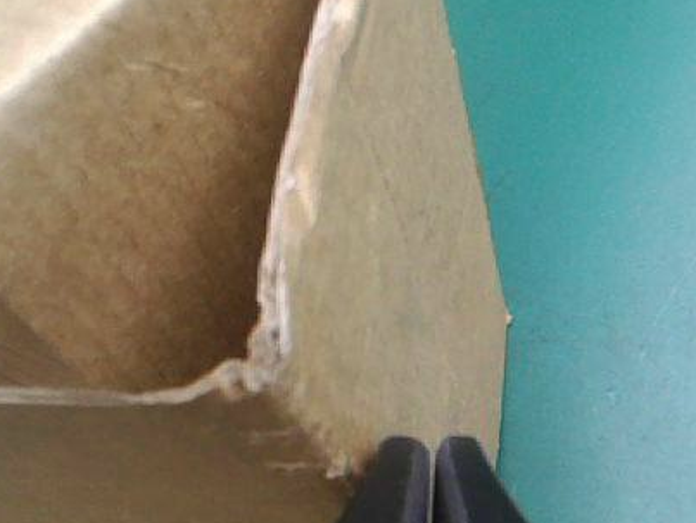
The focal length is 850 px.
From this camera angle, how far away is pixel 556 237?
283 mm

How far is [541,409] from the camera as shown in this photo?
26.0cm

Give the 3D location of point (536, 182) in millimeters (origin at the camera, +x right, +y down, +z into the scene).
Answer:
(66, -28, 295)

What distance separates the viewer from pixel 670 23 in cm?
30.4

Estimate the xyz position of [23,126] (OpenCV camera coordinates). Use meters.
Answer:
(-0.036, -0.015, 0.099)

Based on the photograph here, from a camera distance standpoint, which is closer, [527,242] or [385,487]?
[385,487]

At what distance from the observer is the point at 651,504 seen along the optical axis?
0.238m

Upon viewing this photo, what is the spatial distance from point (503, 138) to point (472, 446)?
0.685 feet

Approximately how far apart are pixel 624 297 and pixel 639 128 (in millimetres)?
64

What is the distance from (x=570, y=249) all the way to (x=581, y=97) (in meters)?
0.061

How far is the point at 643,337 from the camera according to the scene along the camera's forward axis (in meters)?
0.259

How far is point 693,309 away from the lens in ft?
0.844

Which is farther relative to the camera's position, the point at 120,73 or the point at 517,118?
the point at 517,118

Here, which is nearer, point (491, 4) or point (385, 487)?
point (385, 487)

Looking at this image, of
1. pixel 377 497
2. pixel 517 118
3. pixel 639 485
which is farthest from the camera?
pixel 517 118

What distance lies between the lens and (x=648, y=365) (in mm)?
255

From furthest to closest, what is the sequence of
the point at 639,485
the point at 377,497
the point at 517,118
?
1. the point at 517,118
2. the point at 639,485
3. the point at 377,497

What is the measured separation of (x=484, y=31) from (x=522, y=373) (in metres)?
0.140

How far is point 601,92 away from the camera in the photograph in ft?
0.988

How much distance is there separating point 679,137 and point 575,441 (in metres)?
0.111

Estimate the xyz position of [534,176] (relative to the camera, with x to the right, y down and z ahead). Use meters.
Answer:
(0.066, -0.030, 0.296)

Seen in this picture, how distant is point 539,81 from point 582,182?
46 mm

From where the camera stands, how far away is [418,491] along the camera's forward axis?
0.100 meters
